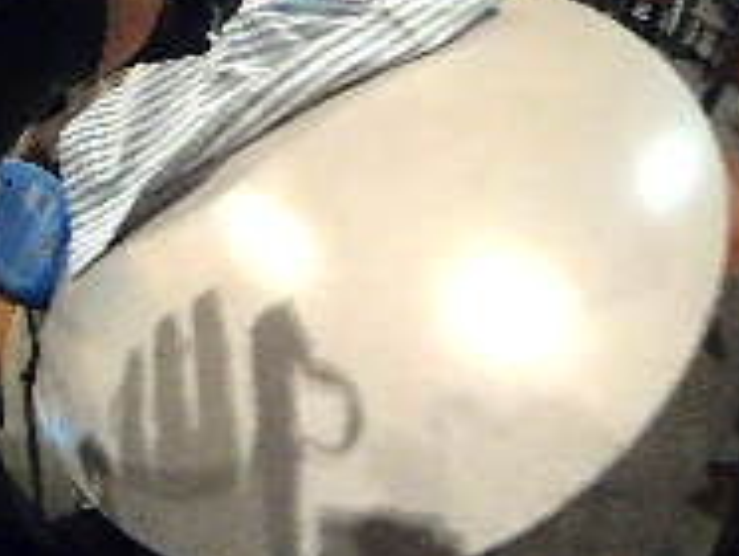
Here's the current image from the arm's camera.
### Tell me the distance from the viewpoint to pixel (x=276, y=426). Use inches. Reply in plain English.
About 4.6 inches from the camera.

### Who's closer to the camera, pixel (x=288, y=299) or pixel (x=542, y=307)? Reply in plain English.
Pixel (x=542, y=307) is the nearer one.

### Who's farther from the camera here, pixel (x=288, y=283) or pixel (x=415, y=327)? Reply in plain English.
Pixel (x=288, y=283) is further away.

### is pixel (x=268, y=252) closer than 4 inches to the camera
No.

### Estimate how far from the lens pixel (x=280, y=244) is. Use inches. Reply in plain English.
It's 6.2 inches away.

